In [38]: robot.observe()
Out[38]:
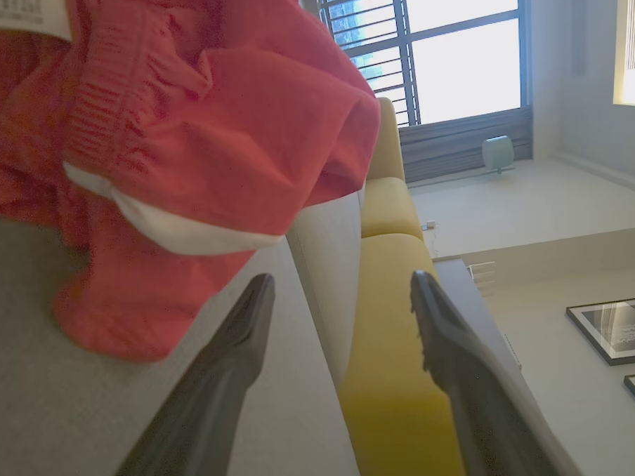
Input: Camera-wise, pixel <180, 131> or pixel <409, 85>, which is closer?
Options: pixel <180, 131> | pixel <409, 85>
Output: pixel <180, 131>
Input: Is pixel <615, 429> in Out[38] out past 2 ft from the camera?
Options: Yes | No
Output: Yes
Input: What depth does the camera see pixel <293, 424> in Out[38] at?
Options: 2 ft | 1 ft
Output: 1 ft
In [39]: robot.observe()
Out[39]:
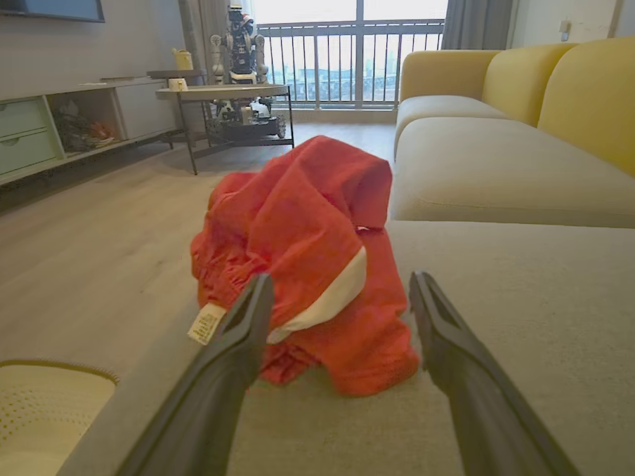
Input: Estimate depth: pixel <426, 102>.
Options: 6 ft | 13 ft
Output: 6 ft
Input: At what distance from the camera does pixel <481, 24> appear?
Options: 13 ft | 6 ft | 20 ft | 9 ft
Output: 9 ft
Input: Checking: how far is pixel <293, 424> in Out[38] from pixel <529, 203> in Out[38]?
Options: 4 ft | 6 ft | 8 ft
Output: 8 ft
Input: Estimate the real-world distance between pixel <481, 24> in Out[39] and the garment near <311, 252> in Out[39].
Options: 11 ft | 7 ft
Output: 11 ft
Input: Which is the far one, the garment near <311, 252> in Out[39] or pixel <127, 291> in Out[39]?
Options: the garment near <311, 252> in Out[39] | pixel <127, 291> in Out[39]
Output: pixel <127, 291> in Out[39]
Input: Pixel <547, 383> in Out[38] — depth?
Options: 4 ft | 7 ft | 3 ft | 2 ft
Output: 4 ft
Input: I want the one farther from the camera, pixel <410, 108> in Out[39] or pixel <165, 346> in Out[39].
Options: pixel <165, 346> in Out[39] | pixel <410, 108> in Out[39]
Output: pixel <410, 108> in Out[39]
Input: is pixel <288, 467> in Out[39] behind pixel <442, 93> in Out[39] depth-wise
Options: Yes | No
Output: No
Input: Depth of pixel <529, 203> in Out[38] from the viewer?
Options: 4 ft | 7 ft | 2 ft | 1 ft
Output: 7 ft
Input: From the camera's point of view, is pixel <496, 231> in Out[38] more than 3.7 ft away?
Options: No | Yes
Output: Yes
